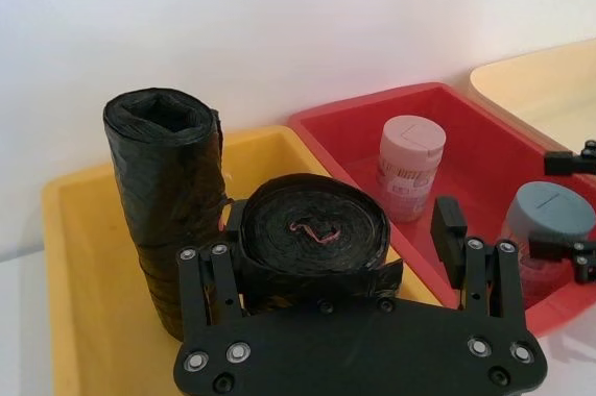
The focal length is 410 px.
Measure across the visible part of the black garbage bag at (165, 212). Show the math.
True size ≈ 4.5 cm
Endpoints: (127, 221), (226, 200)
Size in the image = √((226 - 127)² + (221 - 200)²) = 101 px
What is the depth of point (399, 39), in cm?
38.3
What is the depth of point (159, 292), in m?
0.217
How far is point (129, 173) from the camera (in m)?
0.165
